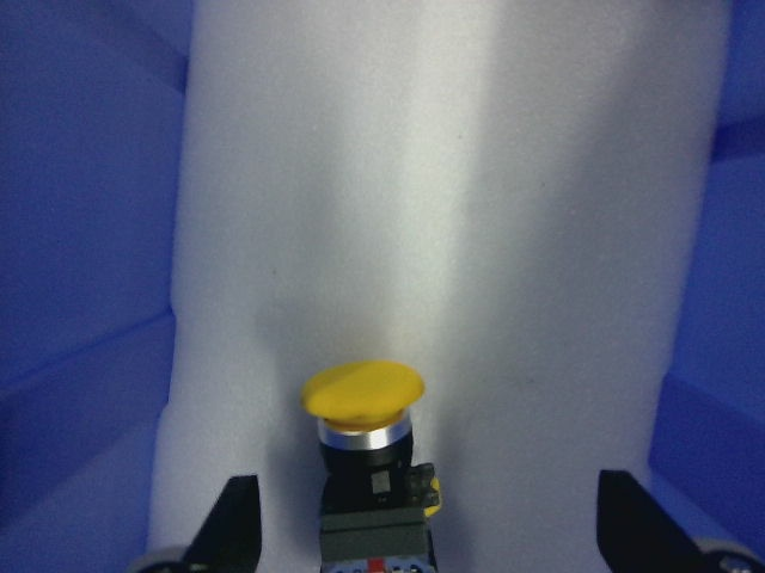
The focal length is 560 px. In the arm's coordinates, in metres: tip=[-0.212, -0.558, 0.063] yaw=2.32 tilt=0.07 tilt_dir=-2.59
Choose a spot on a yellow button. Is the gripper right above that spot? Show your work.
Yellow button: pixel (356, 394)
Going straight down, the gripper lands at: (421, 463)
Gap right in the picture ≈ -0.019 m
Gap up in the picture ≈ 0.025 m
Picture right, in the arm's axes = (cos(yaw), sin(yaw)) = (cos(2.32), sin(2.32)) = (-0.681, 0.732)
Picture up, in the arm's axes = (-sin(yaw), cos(yaw)) = (-0.732, -0.681)
Move = gap right · picture right + gap up · picture up = -0.019 · (-0.681, 0.732) + 0.025 · (-0.732, -0.681) = (-0.005, -0.031) m
New position = tip + move = (-0.212, -0.558) + (-0.005, -0.031) = (-0.217, -0.589) m
Length of the move = √((-0.005)² + (-0.031)²) = 0.031 m
Lined up (within 0.02 m)? 0.031 ≥ 0.02, so no
